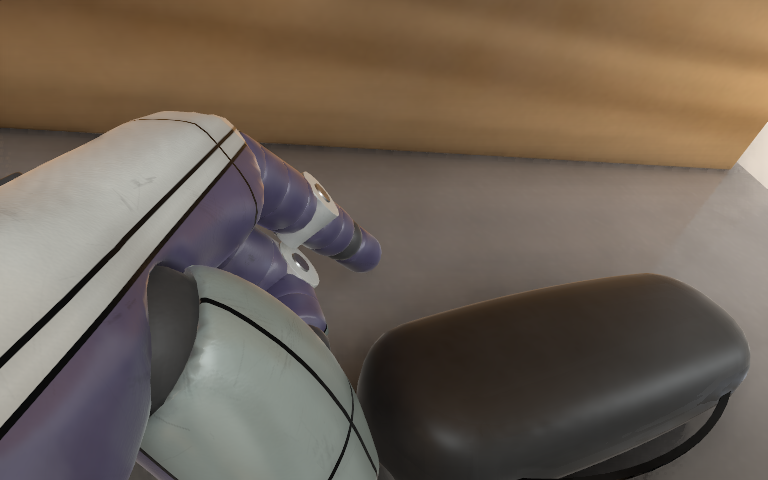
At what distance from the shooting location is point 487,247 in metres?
0.286

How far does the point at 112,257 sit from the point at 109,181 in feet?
0.054

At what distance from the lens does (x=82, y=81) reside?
0.252 metres

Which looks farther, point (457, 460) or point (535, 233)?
point (535, 233)

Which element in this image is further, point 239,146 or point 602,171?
point 602,171

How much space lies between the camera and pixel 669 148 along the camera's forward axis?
39.0 centimetres

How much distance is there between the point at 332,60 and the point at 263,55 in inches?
1.23

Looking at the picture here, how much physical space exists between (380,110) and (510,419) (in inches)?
7.19

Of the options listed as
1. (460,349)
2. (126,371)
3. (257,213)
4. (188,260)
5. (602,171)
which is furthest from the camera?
(602,171)

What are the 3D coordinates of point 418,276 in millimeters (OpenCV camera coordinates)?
(15, 15, 258)

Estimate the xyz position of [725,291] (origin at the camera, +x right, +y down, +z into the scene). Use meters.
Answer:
(0.174, 0.026, 0.312)

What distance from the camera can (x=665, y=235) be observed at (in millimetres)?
337

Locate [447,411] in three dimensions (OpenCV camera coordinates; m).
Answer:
(0.017, 0.046, 0.163)

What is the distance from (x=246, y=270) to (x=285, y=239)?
1.6cm

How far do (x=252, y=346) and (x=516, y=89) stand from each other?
271 mm

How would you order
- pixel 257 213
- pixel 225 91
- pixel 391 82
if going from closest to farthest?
1. pixel 257 213
2. pixel 225 91
3. pixel 391 82

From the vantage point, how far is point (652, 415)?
190mm

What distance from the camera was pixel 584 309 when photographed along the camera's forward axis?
0.688 feet

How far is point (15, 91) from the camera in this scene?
24.7 centimetres

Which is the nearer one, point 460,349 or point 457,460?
point 457,460

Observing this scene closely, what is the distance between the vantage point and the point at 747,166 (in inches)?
18.87

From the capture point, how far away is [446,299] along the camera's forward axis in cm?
25.2

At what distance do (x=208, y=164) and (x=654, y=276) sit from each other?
0.647ft
